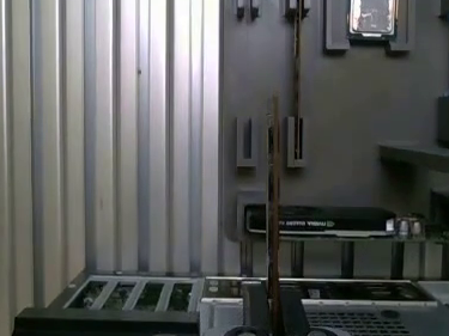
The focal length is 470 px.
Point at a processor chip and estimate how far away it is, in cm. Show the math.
Pixel: (371, 20)
Opposite edges: (349, 14), (395, 14)
Apparent size = 395 - 349 = 46 px
Actual size ≈ 3.4 cm
Distance = focal length · actual size / apparent size = 470 · 3.4 / 46 = 34.7 cm
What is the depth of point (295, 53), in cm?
34.2
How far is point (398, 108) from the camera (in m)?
0.35
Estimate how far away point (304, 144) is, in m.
0.33
